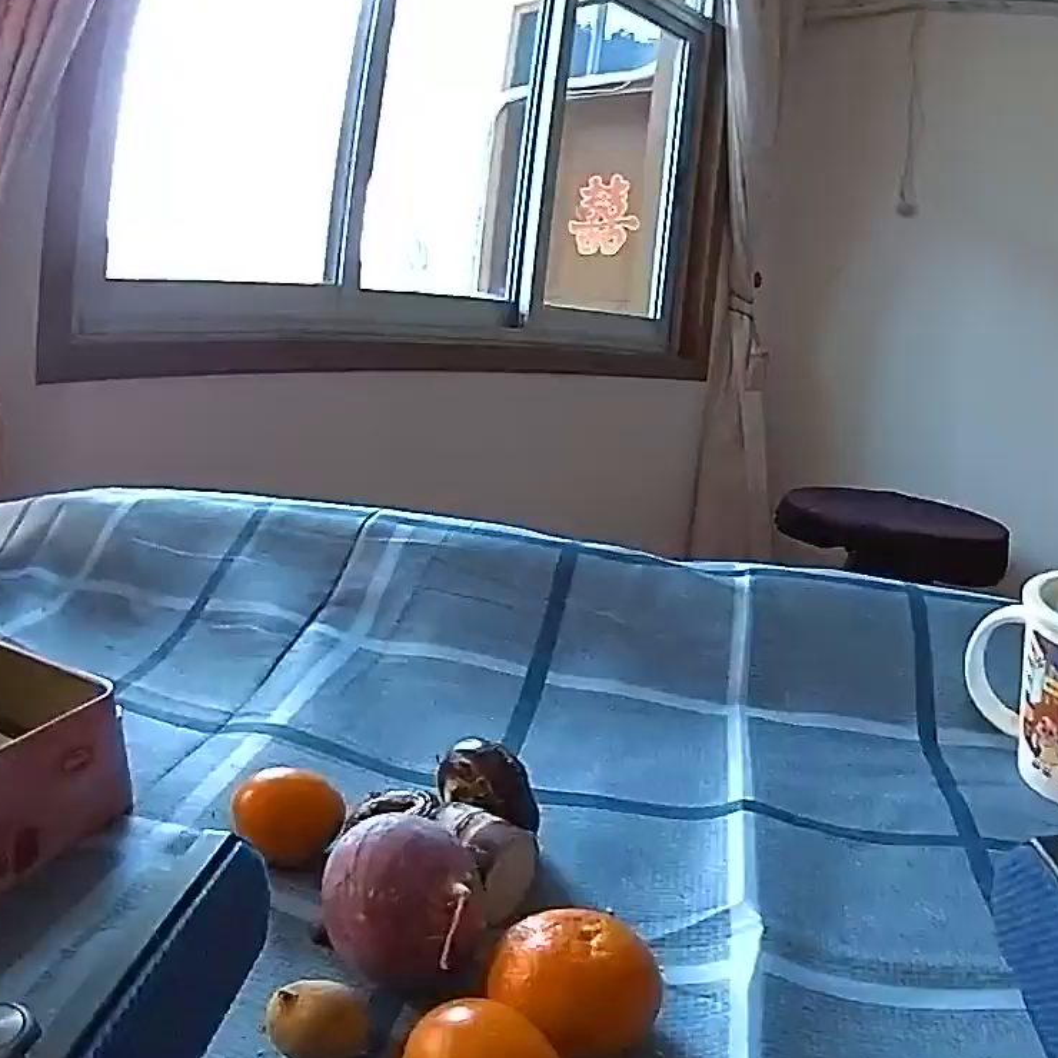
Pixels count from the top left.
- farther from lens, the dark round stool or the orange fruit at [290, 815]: the dark round stool
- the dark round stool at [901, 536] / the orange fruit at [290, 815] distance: 190.5 centimetres
